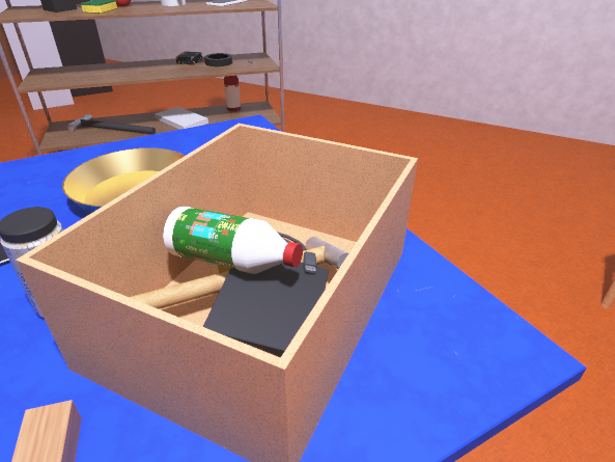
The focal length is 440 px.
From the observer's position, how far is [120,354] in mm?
443

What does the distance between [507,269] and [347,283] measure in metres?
1.40

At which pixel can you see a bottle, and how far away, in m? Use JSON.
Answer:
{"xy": [228, 241], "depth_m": 0.546}

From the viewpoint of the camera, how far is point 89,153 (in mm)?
1030

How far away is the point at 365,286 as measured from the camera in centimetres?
51.9

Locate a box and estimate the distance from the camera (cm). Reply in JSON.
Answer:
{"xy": [267, 305], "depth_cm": 54.5}

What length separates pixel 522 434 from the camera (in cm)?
111.1

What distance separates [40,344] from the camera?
22.23 inches

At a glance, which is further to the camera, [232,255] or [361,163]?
[361,163]

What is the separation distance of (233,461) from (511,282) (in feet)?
4.59

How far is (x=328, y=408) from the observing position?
49.0cm

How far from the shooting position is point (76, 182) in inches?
33.65

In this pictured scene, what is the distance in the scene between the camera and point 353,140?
260.8cm

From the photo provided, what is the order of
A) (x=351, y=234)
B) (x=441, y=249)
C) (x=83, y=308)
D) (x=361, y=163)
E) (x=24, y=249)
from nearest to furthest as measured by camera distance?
1. (x=83, y=308)
2. (x=24, y=249)
3. (x=361, y=163)
4. (x=351, y=234)
5. (x=441, y=249)

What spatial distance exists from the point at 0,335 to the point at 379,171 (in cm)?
56.0

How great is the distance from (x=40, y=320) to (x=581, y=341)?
1.45 meters

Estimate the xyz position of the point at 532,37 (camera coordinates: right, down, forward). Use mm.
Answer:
(1267, -1085, 2484)

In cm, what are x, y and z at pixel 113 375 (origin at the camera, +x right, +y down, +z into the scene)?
(-21.1, 15.7, 48.0)

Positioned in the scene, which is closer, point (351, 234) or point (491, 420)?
point (491, 420)
